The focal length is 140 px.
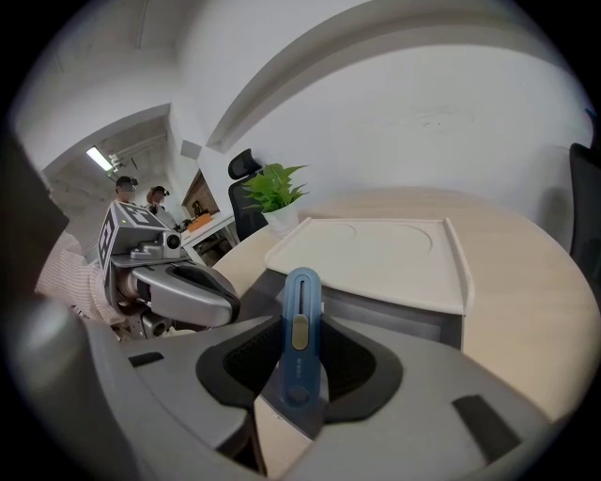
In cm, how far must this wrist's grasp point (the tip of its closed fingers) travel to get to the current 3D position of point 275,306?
13.3

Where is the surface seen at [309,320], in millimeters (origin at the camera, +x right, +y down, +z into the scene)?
(6, 61, 100)

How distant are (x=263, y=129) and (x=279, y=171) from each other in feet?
2.435

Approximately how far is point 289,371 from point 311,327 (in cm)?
3.8

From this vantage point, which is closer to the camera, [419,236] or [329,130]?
[419,236]

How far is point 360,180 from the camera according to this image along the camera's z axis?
2.141ft

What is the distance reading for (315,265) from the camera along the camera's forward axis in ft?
0.588

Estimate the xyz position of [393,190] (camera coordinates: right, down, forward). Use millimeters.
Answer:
(416, -230, 550)

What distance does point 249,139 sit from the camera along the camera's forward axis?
0.906m

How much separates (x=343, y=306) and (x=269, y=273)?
0.401ft

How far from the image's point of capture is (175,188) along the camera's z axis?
9.233ft

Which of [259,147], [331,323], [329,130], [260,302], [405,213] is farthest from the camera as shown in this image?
[259,147]

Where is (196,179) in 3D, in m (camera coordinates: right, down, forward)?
(-1.737, -1.020, 1.927)

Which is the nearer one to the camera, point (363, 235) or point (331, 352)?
point (331, 352)

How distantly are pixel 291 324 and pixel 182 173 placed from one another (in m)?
3.127

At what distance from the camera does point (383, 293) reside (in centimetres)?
11.4

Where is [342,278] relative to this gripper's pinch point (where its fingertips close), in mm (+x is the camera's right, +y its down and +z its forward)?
(51, -13, 41)

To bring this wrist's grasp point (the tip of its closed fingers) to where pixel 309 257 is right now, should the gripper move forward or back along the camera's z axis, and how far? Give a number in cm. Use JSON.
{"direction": "forward", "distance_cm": 9.0}

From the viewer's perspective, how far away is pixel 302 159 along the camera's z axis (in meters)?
0.773

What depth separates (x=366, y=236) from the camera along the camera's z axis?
19.4 cm

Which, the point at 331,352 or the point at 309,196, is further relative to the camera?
the point at 309,196

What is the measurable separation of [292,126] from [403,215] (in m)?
0.748

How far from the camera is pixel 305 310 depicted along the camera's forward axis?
10.3 centimetres

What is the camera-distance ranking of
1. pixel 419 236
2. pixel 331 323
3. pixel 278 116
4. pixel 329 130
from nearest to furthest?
1. pixel 331 323
2. pixel 419 236
3. pixel 329 130
4. pixel 278 116

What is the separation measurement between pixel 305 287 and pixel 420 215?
0.407 meters

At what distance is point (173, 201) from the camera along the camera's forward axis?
9.735 ft

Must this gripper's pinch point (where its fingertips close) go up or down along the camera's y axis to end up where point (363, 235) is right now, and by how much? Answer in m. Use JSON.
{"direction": "up", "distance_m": 0.062}
